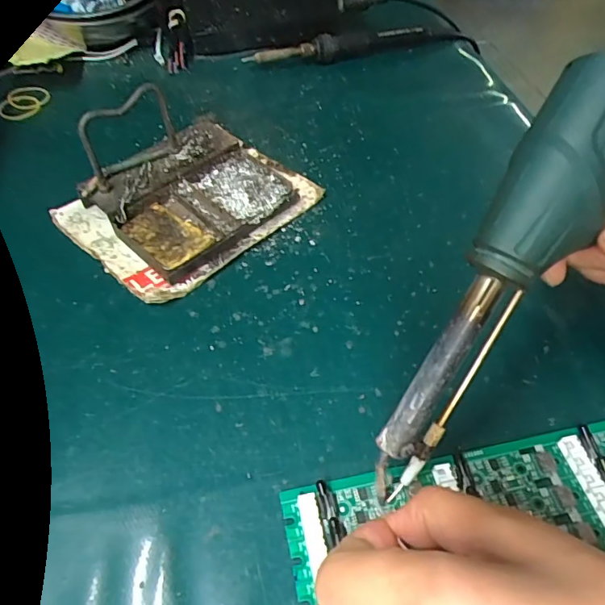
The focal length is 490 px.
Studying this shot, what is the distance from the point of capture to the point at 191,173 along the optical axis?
13.37 inches

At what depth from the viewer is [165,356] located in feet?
0.885

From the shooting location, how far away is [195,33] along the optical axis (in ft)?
1.508

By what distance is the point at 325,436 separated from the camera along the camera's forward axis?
0.794 ft

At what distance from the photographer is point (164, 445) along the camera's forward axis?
237mm

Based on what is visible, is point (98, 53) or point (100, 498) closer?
point (100, 498)

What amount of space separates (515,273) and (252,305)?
0.156m

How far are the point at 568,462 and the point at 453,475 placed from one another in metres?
0.056

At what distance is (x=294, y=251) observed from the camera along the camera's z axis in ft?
1.049

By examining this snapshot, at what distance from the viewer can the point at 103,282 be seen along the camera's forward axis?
0.989 feet

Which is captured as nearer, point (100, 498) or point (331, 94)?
point (100, 498)

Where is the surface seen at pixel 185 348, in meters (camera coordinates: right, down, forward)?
(-0.065, 0.026, 0.274)

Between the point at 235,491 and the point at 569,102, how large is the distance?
0.210 meters

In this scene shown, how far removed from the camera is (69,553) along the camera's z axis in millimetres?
207

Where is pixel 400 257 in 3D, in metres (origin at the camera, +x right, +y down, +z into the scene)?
(0.063, -0.029, 0.316)

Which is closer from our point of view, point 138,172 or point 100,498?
point 100,498

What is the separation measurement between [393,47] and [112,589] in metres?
0.487

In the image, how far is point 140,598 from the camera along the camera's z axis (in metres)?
0.198

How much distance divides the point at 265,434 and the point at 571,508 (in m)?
0.142

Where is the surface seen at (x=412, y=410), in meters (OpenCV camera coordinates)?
(0.045, 0.044, 0.199)

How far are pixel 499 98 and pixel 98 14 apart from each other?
0.365 m

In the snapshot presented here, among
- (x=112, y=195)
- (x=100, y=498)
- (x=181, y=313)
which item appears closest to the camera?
(x=100, y=498)

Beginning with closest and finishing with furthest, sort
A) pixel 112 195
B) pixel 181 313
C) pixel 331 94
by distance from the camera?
1. pixel 181 313
2. pixel 112 195
3. pixel 331 94
